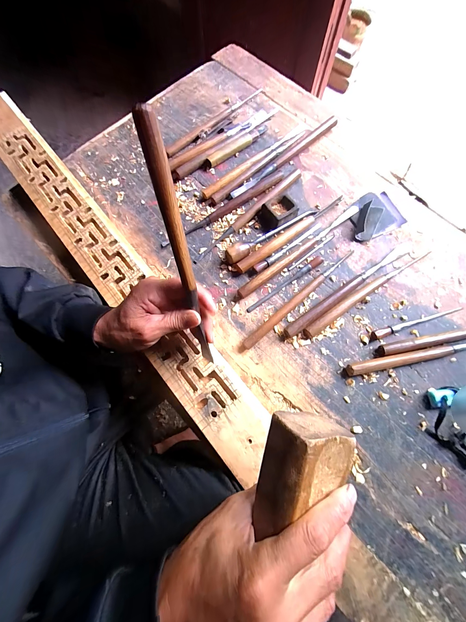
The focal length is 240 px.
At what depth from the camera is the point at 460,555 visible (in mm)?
290

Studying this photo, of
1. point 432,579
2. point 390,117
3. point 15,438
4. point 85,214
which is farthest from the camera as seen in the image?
point 390,117

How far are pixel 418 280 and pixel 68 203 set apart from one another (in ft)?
1.98

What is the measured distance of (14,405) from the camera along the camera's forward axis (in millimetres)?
241

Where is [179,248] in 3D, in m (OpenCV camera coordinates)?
(-0.050, -0.059, 0.225)

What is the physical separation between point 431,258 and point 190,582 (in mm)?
512

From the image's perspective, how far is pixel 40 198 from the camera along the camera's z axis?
416 mm

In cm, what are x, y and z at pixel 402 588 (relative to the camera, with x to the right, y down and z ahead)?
(20.2, 33.1, 28.3)

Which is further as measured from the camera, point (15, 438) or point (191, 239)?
point (191, 239)

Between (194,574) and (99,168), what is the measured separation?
1.997ft

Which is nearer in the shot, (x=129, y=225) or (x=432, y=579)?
(x=432, y=579)

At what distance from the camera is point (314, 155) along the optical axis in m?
0.46

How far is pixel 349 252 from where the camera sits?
40.6 cm

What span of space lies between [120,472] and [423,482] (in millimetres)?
416

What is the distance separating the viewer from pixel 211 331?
0.955ft

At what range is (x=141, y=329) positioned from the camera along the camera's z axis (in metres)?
0.26

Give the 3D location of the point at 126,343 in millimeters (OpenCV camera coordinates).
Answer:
(-122, 38, 273)

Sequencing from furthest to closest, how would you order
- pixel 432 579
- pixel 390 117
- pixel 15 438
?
pixel 390 117, pixel 432 579, pixel 15 438

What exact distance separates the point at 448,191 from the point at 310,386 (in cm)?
166.8

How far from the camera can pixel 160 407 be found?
788mm

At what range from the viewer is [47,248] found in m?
0.42

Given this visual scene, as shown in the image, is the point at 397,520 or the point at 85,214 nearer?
the point at 397,520

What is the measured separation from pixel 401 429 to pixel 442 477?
0.07 metres
